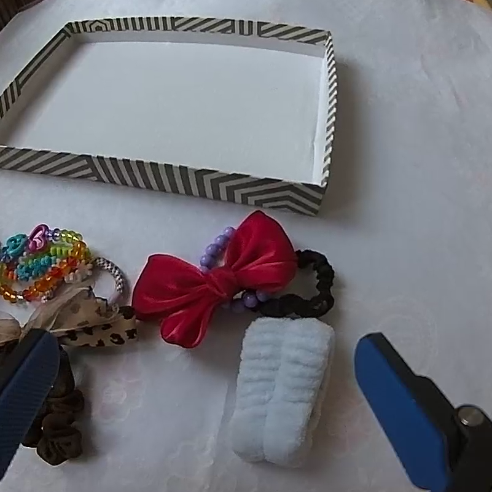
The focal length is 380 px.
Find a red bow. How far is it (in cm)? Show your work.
Location: (176, 295)
Opposite edges: (144, 320), (282, 228)
Apparent size = √((282 - 144)² + (320 - 228)²) = 166 px
True size ≈ 10.6 cm
Distance = focal length · true size / apparent size = 380 · 10.6 / 166 = 24.3 cm
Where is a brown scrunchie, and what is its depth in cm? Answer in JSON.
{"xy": [57, 441], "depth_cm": 18.7}
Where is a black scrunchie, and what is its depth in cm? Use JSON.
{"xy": [285, 306], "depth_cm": 21.7}
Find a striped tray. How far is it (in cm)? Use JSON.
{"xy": [227, 187], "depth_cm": 27.0}
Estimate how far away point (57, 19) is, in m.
0.463
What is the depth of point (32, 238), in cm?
26.8
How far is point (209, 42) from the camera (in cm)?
40.7
